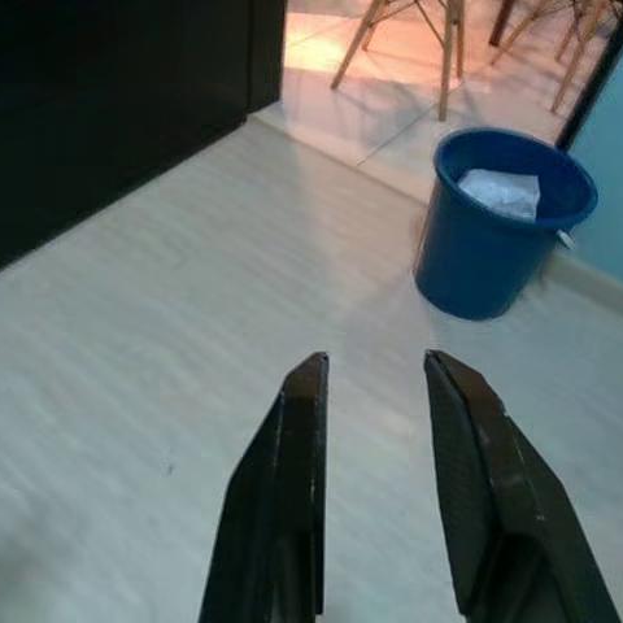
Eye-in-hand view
The span of the bin from edge to edge is 0.24 meters.
In real life, the bin is about 0.36 meters long.
